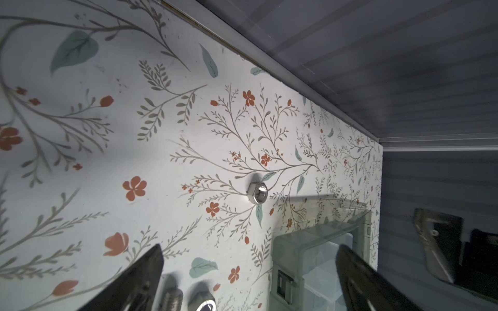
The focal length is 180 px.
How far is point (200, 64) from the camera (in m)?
0.17
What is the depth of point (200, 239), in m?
0.17
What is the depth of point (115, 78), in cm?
12.9
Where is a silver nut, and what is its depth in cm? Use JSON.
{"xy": [258, 190], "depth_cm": 22.2}
